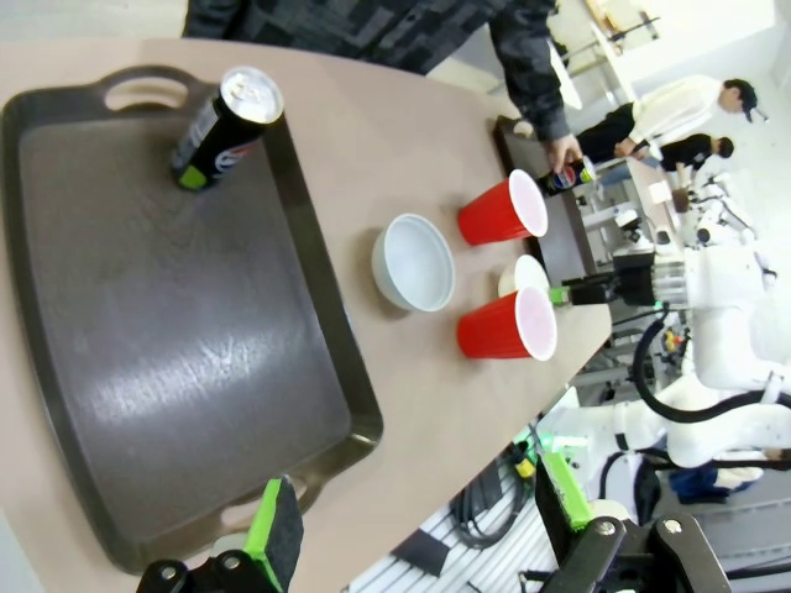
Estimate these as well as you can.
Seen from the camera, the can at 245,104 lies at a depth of 29.8 centimeters.
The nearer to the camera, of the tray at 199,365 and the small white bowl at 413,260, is the tray.
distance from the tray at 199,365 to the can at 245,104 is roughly 21.8 centimeters
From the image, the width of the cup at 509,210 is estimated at 8.0 centimeters.
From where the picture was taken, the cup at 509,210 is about 56.6 centimeters away.
